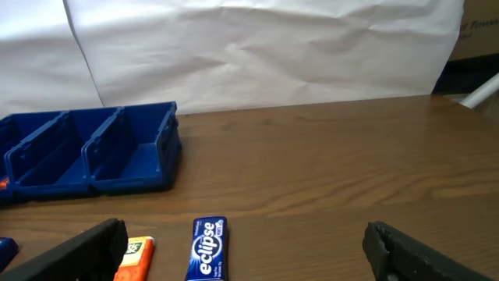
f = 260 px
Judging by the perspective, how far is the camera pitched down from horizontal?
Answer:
~30 deg
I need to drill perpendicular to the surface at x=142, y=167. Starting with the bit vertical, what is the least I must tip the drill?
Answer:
~1 deg
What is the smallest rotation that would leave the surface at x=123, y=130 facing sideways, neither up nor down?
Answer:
~1 deg
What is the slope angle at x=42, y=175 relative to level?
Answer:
~88 deg
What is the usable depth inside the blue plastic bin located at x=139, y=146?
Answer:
~79 mm
